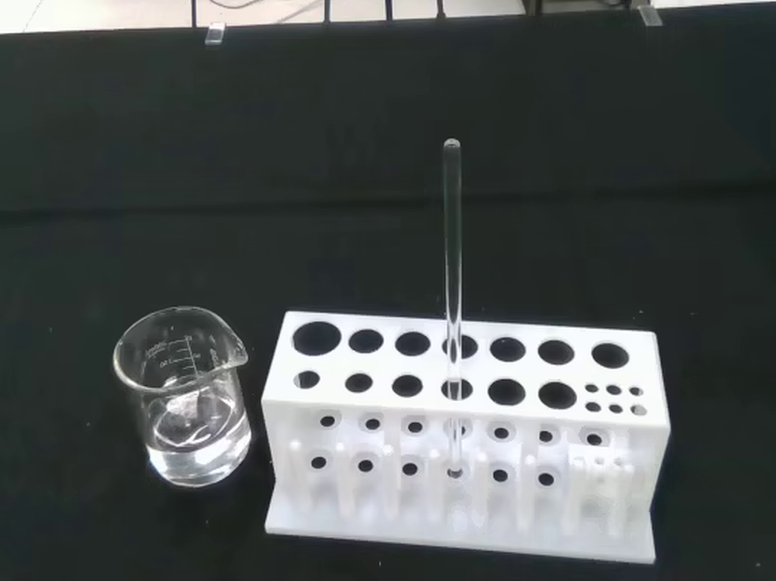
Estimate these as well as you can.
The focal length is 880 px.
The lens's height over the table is 0.488m.
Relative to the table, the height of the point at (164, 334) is 0.078m.
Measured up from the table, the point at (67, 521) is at 0.000m.
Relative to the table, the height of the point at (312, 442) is 0.054m.
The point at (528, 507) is 0.027m above the table.
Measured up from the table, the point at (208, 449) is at 0.031m.
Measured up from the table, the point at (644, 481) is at 0.038m.
